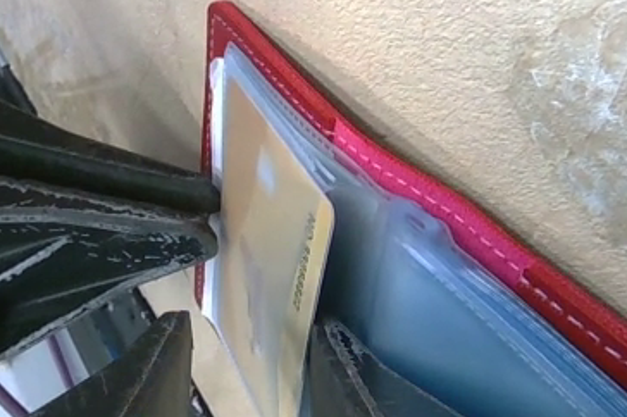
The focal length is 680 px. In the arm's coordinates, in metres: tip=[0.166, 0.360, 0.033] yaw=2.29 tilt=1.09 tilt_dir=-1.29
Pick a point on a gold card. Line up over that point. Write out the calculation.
Gold card: pixel (278, 216)
Going straight down, the gripper lands at: (277, 315)
Error right in the image ≈ -0.001 m
Error up in the image ≈ 0.023 m
Image right, in the arm's axes = (cos(yaw), sin(yaw)) = (cos(2.29), sin(2.29)) = (-0.659, 0.752)
Image up, in the arm's axes = (-sin(yaw), cos(yaw)) = (-0.752, -0.659)
Move = error right × image right + error up × image up = -0.001 × (-0.659, 0.752) + 0.023 × (-0.752, -0.659) = (-0.017, -0.016) m
Goal = tip + move = (0.166, 0.360) + (-0.017, -0.016) = (0.149, 0.344) m
Distance to move = √((-0.017)² + (-0.016)²) = 0.023 m
Lined up already (within 0.02 m)? 0.023 ≥ 0.02, so no
